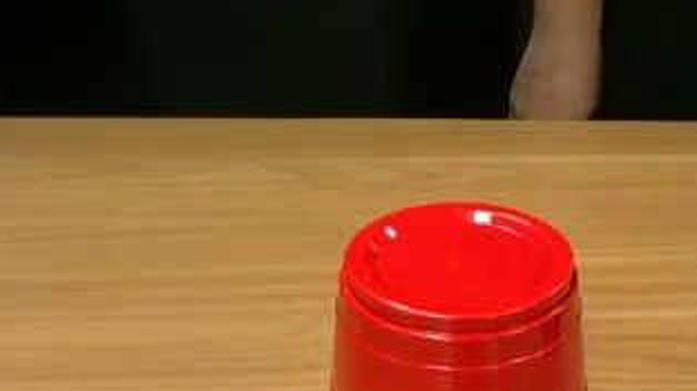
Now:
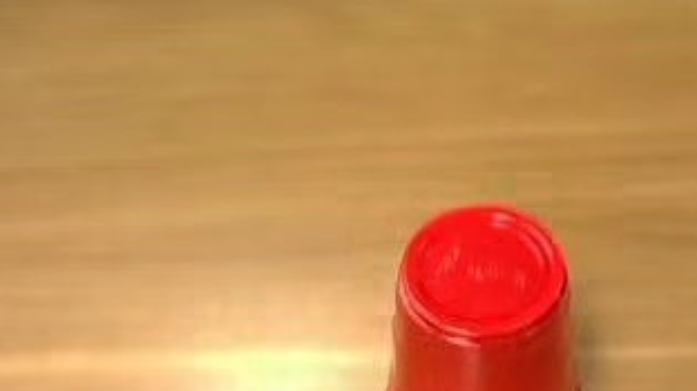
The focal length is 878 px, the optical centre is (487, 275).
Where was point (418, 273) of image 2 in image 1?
[372, 267]
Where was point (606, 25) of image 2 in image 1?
[596, 179]
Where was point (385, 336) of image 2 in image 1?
out of view
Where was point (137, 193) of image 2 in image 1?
[34, 311]
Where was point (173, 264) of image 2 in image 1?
[59, 381]
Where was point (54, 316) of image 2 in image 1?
out of view
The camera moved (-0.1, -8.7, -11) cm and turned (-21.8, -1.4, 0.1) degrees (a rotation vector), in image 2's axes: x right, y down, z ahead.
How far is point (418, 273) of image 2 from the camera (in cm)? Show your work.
In image 1: (372, 267)
Lens distortion: small
Without the rotation = (372, 267) rotated by (21.8, 1.4, -0.1) degrees = (385, -85)
Disparity in y = -85 − 273 = -358 px
Pixels from centre = -85 − 275 = -360 px
Depth = (focal length × move down − pixels from centre × move ahead) ÷ disparity = (878 × (-8.7) − (-360) × (-11)) ÷ (-358) = (-7638.6 − 3960) ÷ (-358) = -11598.6 ÷ (-358) = 32.4 cm
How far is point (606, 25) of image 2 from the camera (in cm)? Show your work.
In image 1: (596, 179)
Lens distortion: small
Without the rotation = (596, 179) rotated by (21.8, 1.4, -0.1) degrees = (633, -194)
Disparity in y = -194 − 25 = -219 px
Pixels from centre = -194 − 275 = -469 px
Depth = (focal length × move down − pixels from centre × move ahead) ÷ disparity = (878 × (-8.7) − (-469) × (-11)) ÷ (-219) = (-7638.6 − 5159) ÷ (-219) = -12797.6 ÷ (-219) = 58.4 cm
